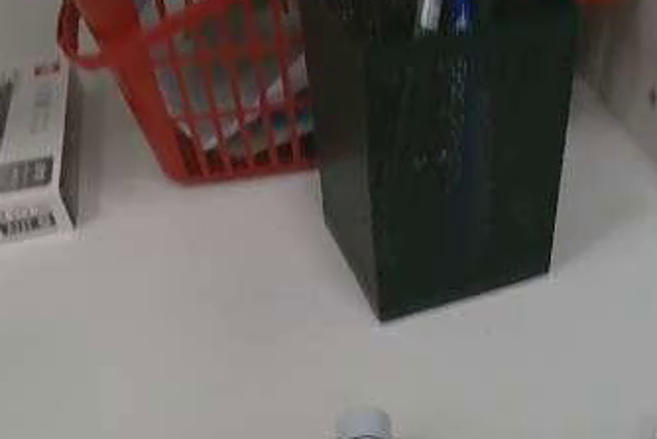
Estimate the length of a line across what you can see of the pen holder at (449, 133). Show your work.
Real span: about 9.5 cm
Edge pixels: (315, 146), (568, 122)
Span in the image = sqrt((568 - 315)^2 + (146 - 122)^2) = 254 px
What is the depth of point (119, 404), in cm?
27.2
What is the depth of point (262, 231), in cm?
34.0
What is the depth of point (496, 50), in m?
0.231
